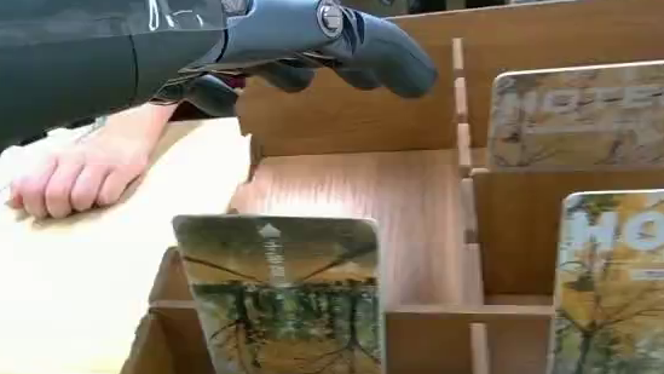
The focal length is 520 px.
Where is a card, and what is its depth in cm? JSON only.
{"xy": [281, 270], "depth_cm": 13.6}
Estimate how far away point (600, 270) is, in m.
0.122
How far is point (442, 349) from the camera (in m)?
0.144
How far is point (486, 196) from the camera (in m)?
0.170
